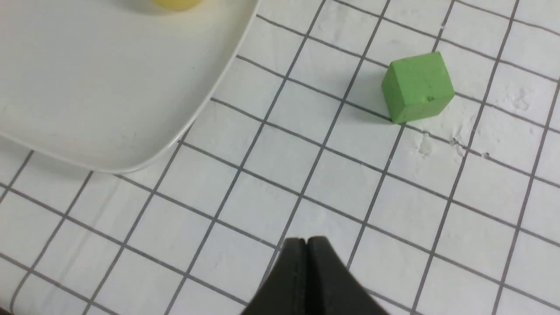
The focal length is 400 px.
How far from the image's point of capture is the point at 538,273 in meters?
0.271

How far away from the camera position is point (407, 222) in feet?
0.925

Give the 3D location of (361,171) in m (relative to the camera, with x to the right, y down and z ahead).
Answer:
(0.054, 0.005, 0.293)

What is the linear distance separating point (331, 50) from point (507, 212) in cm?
17.9

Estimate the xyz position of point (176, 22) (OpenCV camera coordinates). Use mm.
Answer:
(-90, -116, 322)

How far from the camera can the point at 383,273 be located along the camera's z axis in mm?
272

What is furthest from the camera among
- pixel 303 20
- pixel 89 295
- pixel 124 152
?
pixel 303 20

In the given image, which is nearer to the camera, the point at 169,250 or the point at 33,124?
the point at 169,250

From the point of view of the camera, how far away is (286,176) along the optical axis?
11.46 inches

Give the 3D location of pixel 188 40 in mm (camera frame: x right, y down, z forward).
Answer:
(-80, -100, 318)

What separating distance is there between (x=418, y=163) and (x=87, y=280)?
24.7 cm

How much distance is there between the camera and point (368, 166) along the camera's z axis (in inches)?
11.58

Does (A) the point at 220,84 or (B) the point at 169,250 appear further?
(A) the point at 220,84

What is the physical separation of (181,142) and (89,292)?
0.394 ft

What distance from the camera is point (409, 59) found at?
278 millimetres

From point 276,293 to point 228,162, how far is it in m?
0.216

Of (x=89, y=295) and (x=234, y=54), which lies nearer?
(x=89, y=295)

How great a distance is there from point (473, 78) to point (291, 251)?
27.1cm

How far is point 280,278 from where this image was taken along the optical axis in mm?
91

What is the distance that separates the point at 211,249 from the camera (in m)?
0.276

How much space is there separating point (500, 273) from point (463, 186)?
0.064m

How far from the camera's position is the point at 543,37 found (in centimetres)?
32.4

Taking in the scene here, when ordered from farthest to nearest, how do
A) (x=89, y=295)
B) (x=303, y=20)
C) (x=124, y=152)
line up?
(x=303, y=20) → (x=124, y=152) → (x=89, y=295)
